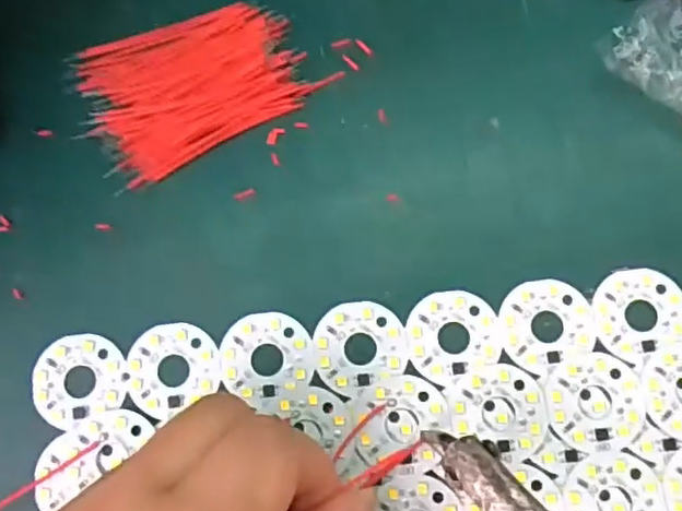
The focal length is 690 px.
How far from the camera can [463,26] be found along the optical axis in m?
0.252

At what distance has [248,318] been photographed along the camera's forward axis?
0.228 metres

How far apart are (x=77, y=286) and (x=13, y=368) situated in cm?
3.3

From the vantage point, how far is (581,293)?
0.230 m

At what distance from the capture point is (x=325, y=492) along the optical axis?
0.194 metres

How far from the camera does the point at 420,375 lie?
225 mm

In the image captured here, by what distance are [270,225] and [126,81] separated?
74mm

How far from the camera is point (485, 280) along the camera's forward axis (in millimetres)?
232

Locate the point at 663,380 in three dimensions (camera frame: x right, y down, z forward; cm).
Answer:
(10.3, 4.0, 22.2)

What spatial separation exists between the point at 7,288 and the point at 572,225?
0.192 metres

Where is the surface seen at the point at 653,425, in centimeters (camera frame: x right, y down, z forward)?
(9.8, 5.4, 22.0)

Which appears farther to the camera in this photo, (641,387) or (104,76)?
(104,76)

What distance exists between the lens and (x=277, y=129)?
24.2 centimetres

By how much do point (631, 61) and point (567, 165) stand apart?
0.040 meters

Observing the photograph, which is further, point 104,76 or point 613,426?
point 104,76

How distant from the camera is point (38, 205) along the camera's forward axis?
0.238 metres

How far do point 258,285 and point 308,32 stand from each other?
3.73 inches

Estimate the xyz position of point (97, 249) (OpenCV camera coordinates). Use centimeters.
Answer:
(-8.3, -0.2, 23.6)

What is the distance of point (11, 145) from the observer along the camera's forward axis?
24.1 centimetres

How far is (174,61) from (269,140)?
0.045 meters
